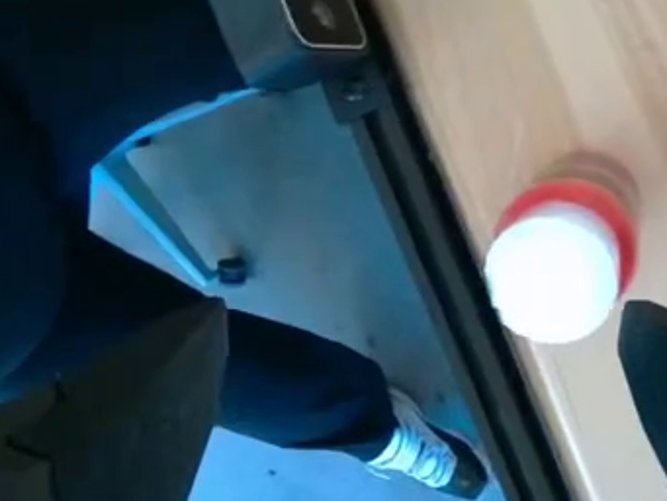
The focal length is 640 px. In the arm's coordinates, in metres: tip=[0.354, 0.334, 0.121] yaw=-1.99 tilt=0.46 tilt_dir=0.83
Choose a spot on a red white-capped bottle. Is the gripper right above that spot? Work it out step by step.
Red white-capped bottle: at (560, 269)
Spot straight below the gripper: (481, 278)
Gap right in the picture ≈ 0.017 m
Gap up in the picture ≈ 0.004 m
Picture right, in the arm's axes = (cos(yaw), sin(yaw)) = (cos(-1.99), sin(-1.99)) = (-0.407, -0.913)
Picture up, in the arm's axes = (-sin(yaw), cos(yaw)) = (0.913, -0.407)
Move = gap right × picture right + gap up × picture up = 0.017 × (-0.407, -0.913) + 0.004 × (0.913, -0.407) = (-0.003, -0.017) m
Goal = tip + move = (0.354, 0.334) + (-0.003, -0.017) = (0.351, 0.317) m
Length of the move = √((-0.003)² + (-0.017)²) = 0.017 m
Lined up (within 0.02 m)? 0.017 < 0.02, so yes
